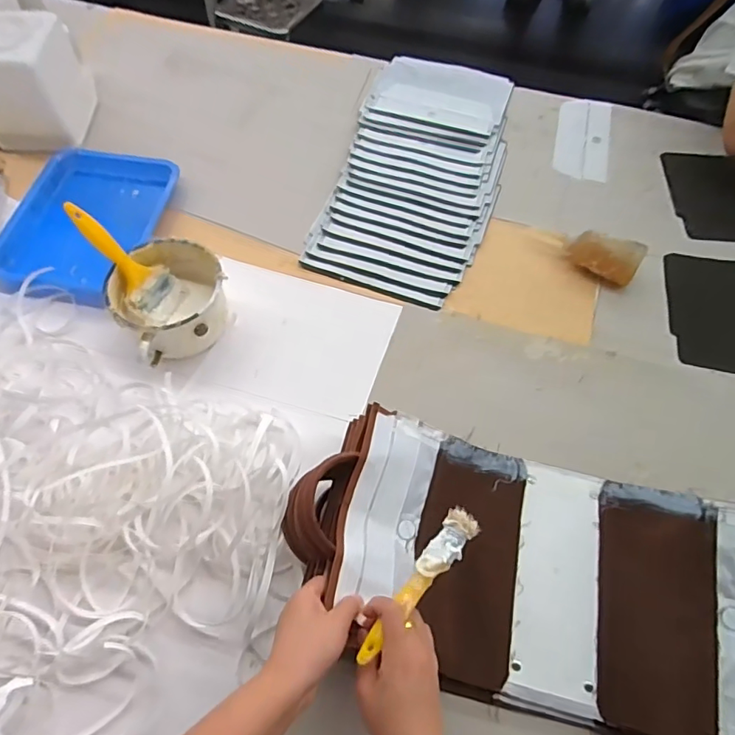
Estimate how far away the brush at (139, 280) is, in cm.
67.4
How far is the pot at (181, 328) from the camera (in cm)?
70.1
